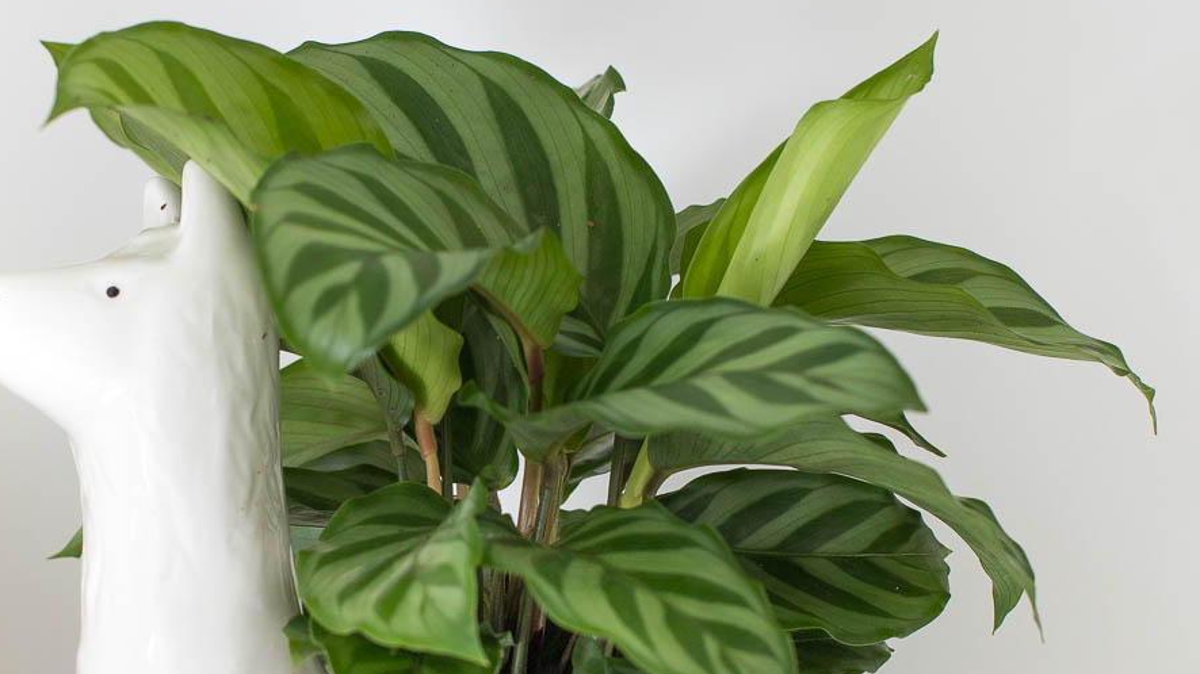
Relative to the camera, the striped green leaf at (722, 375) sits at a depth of 60.1 cm.
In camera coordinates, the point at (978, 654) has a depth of 85.6 cm.
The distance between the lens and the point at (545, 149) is 67.8 cm.
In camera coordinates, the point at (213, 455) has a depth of 66.0 cm.
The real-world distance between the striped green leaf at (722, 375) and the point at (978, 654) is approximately 28.6 cm.
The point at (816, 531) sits 69.8 cm from the camera.
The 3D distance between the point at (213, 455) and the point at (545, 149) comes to 10.5 cm.
